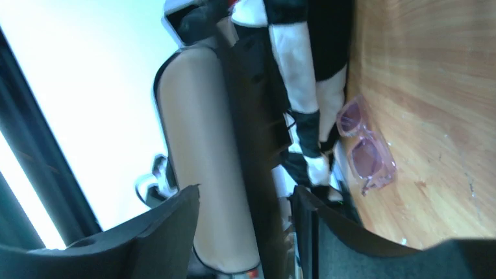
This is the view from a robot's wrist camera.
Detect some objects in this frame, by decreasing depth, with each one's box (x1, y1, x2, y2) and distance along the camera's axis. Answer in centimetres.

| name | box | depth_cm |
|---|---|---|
| black and white cloth | [231, 0, 354, 200] | 32.9 |
| pink sunglasses | [336, 95, 397, 195] | 30.5 |

